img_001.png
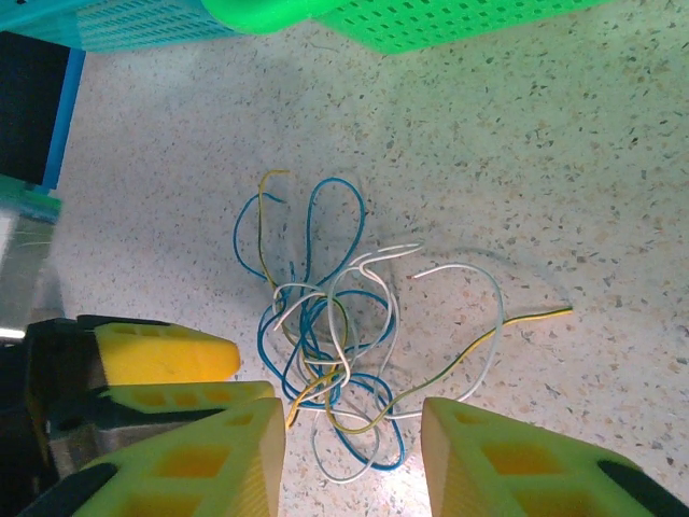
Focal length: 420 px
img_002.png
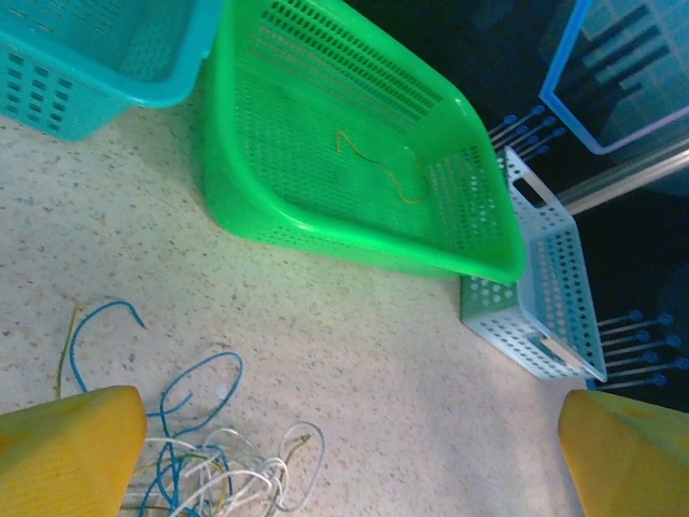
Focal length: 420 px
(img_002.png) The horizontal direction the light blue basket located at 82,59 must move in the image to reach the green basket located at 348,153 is right.
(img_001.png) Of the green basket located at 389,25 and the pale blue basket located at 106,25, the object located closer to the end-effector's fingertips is the green basket.
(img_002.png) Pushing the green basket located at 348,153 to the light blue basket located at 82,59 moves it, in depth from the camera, closer
